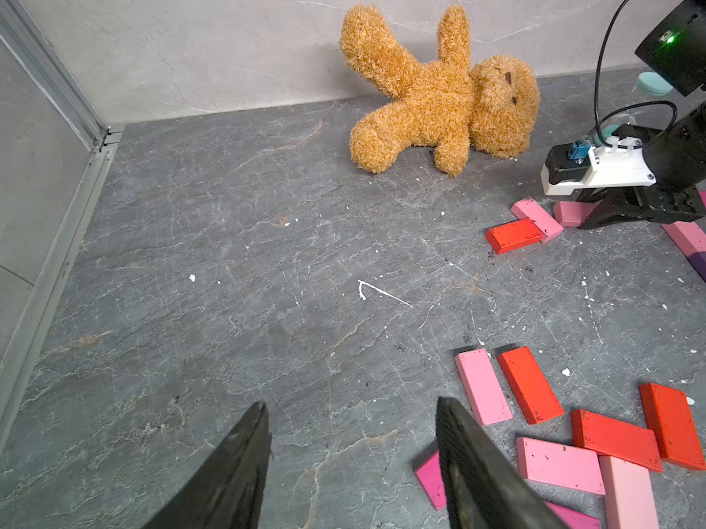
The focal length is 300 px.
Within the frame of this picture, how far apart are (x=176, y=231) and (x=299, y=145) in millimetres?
222

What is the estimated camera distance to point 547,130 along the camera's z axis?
19.06 inches

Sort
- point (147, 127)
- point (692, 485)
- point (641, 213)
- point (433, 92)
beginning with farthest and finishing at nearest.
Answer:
point (147, 127), point (433, 92), point (641, 213), point (692, 485)

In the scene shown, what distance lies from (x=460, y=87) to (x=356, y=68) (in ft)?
0.495

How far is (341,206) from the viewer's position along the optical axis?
1.335 ft

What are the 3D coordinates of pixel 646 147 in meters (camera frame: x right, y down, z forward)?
(0.293, -0.110, 0.289)

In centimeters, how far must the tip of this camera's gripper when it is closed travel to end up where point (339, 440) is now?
19.6

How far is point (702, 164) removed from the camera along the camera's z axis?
0.261m

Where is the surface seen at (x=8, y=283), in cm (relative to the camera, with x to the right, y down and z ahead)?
(-42.7, 2.2, 36.9)

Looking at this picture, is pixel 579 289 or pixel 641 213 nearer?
pixel 641 213

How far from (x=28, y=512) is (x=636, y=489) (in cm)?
48.1

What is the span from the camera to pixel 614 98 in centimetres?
52.2

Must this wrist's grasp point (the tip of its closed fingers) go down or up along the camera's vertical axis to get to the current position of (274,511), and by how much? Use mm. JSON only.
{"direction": "down", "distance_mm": 137}

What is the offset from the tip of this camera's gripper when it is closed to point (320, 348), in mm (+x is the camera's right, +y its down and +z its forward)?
(-34, 33, 211)

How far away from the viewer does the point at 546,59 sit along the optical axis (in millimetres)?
593

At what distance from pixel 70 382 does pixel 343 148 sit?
16.68 inches

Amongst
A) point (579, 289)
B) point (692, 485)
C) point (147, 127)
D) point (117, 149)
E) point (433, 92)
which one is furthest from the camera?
point (147, 127)

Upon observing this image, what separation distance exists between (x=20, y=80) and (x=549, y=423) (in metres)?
0.768

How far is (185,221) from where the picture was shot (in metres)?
0.398

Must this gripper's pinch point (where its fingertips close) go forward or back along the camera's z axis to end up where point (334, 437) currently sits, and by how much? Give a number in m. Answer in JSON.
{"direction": "forward", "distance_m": 0.171}

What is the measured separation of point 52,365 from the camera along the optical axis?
0.994 ft

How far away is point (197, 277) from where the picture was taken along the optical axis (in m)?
0.353

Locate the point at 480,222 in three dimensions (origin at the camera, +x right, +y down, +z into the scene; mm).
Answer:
(170, -53, 390)

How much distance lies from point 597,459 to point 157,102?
2.456ft

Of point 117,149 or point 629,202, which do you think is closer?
point 629,202

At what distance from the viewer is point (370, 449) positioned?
26.3 cm

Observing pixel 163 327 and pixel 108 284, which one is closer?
pixel 163 327
